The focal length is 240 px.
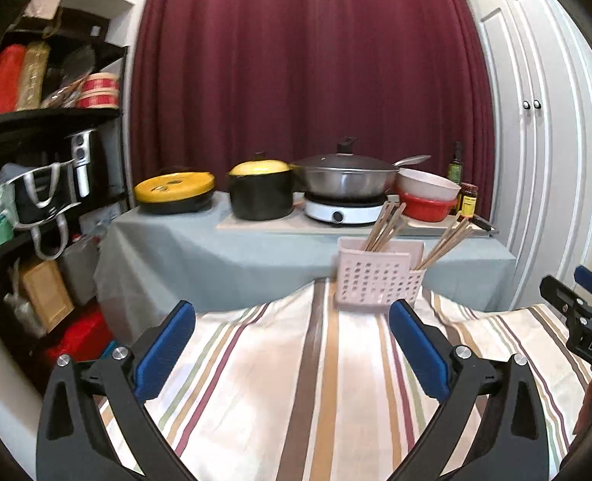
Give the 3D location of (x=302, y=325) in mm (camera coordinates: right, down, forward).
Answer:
(13, 169, 452)

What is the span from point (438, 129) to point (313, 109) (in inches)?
23.66

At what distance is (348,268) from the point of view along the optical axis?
440 mm

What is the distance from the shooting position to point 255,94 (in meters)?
0.898

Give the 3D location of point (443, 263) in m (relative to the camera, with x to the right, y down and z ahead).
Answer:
(0.389, 0.061, 0.533)

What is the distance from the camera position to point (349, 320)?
0.452 m

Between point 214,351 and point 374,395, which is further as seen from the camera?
point 214,351

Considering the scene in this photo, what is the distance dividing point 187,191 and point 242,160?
0.430m

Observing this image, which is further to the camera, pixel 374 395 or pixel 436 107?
pixel 436 107

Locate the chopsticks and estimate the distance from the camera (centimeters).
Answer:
(387,226), 38.1 centimeters

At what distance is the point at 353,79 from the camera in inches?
32.37

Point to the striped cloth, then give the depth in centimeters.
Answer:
[331, 373], 33.6 centimeters

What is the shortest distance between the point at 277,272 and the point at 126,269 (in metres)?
0.517

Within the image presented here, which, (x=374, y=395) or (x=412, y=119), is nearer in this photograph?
(x=374, y=395)

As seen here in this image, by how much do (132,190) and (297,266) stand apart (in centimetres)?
92.2

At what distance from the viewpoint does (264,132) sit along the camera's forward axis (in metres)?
0.974

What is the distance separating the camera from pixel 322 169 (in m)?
0.565

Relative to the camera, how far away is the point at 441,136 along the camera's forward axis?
885 mm

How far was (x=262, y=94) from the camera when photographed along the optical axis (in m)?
0.896

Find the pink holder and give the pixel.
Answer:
[377,275]
